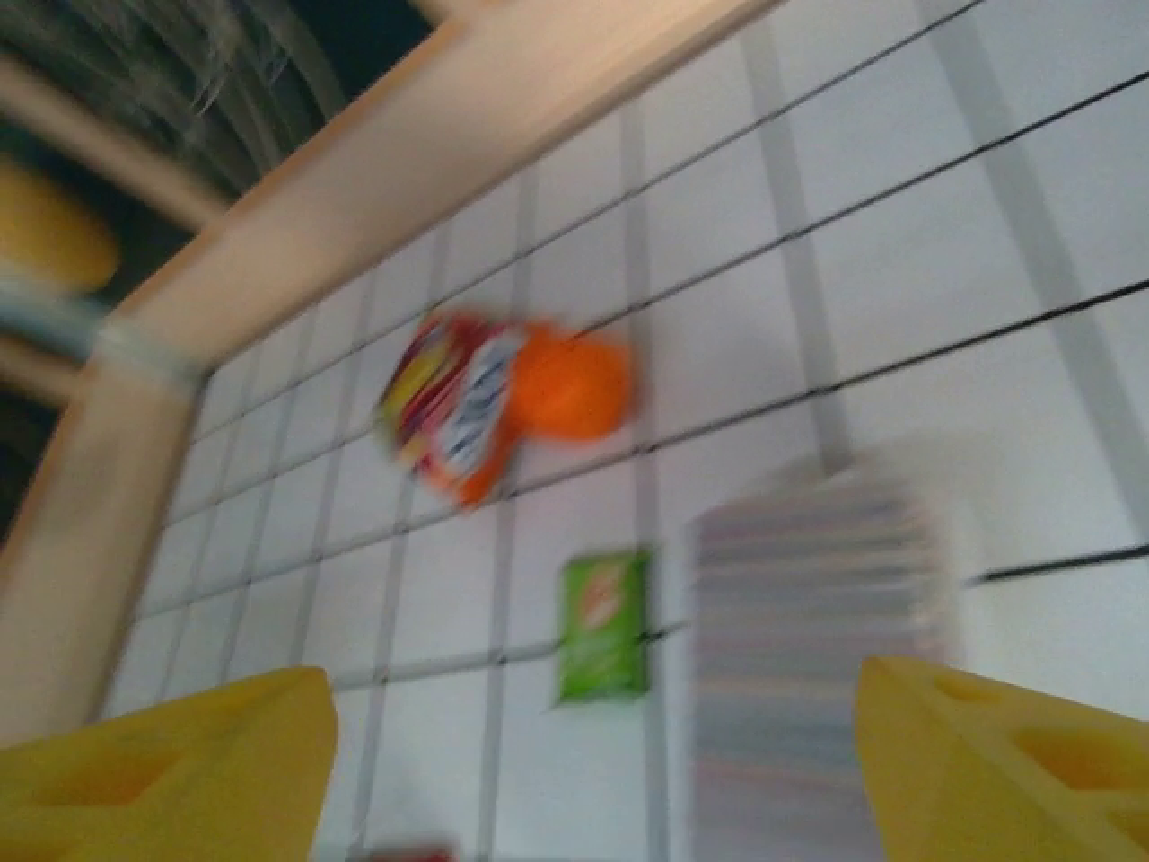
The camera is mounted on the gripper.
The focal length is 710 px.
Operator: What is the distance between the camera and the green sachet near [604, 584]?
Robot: The depth is 0.346 meters.
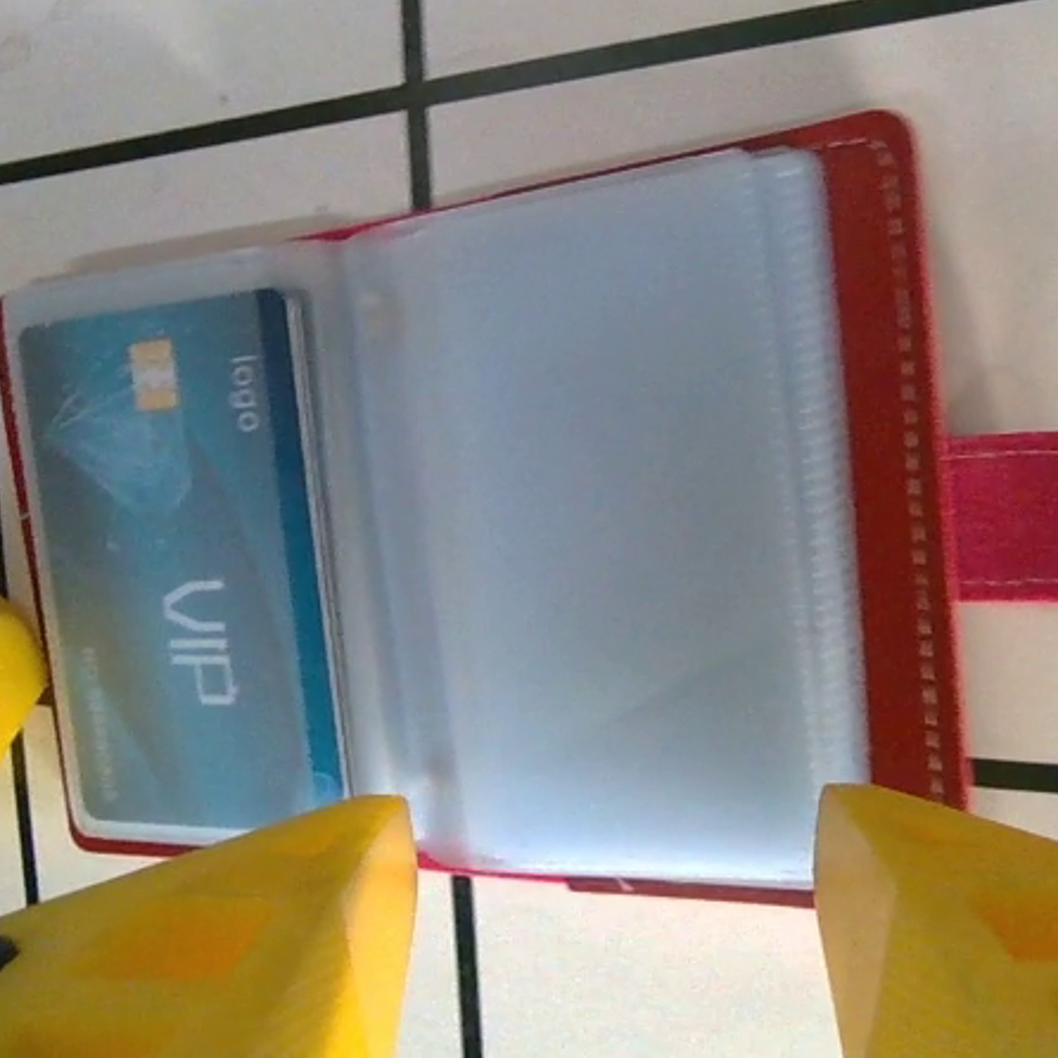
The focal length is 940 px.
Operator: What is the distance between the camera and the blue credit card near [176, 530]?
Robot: The depth is 0.150 meters.
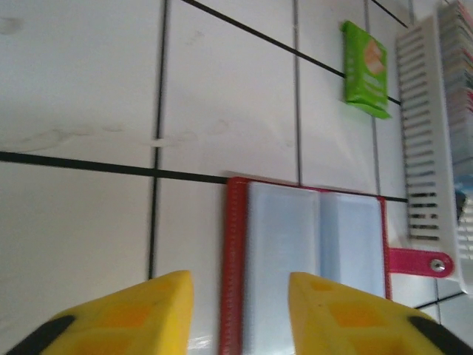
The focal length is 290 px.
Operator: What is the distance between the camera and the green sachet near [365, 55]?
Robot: The depth is 0.240 meters.
